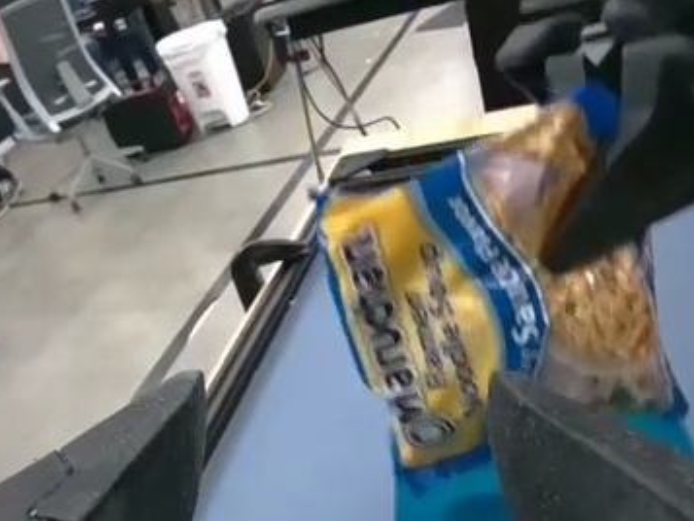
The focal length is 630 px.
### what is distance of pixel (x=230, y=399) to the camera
Approximately 0.462 meters.

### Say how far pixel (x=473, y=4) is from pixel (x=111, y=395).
Approximately 1.643 meters.

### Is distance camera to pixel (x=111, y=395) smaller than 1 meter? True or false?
False.

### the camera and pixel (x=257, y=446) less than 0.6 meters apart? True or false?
True.

